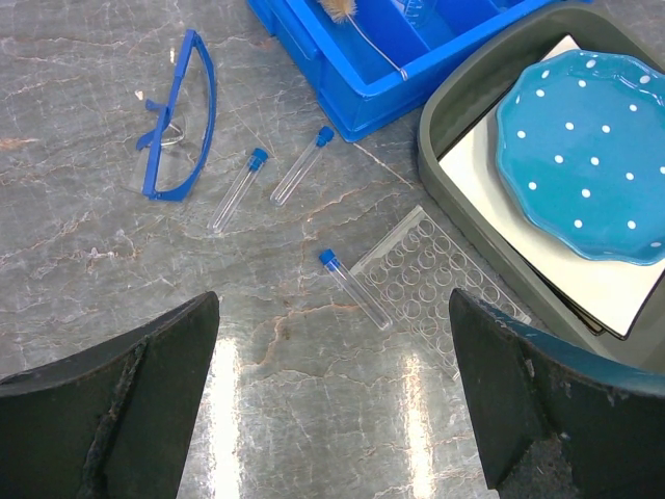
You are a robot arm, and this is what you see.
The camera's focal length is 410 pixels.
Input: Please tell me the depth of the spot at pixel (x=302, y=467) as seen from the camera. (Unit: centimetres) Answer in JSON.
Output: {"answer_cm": 31.5}
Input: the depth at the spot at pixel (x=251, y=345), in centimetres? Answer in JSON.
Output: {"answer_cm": 33.1}
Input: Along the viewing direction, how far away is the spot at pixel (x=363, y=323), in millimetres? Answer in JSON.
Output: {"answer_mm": 347}
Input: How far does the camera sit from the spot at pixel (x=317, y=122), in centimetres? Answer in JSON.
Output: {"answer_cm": 38.4}
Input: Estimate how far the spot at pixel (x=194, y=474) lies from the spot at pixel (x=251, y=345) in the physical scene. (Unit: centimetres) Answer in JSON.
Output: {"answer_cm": 10.3}
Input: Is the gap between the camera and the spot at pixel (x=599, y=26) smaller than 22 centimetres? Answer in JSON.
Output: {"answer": false}
